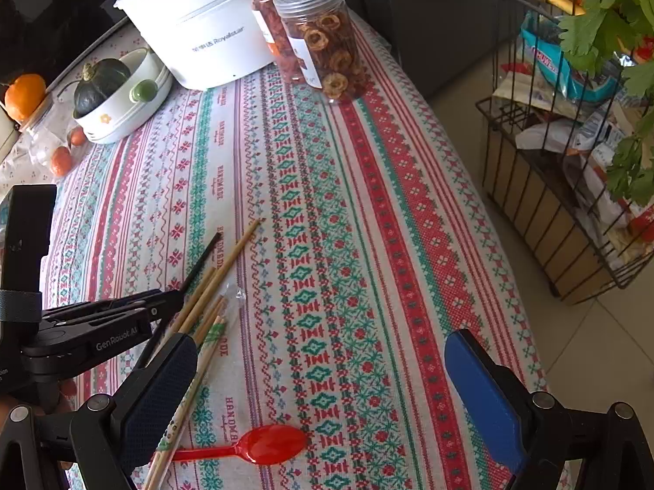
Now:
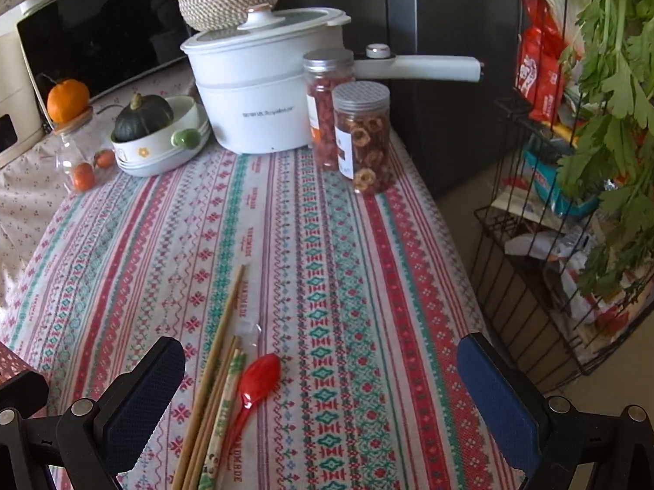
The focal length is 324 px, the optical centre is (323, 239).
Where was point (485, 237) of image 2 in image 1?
[493, 131]
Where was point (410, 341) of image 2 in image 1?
[406, 271]
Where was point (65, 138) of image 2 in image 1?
[33, 131]
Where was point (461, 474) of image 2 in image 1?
[476, 435]
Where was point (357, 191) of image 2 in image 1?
[332, 100]
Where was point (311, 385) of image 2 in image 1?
[298, 337]
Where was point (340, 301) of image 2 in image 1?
[322, 232]
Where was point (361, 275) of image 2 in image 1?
[343, 196]
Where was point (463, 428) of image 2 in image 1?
hidden
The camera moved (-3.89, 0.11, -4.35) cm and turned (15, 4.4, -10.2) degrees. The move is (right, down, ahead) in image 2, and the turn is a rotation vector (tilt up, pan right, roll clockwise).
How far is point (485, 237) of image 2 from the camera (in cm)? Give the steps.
In image 1: (493, 131)
Lens distortion: too large to triangulate
Estimated depth: about 46.5 cm
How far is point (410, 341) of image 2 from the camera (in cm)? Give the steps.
In image 1: (406, 271)
Lens distortion: too large to triangulate
Estimated depth: about 23.9 cm
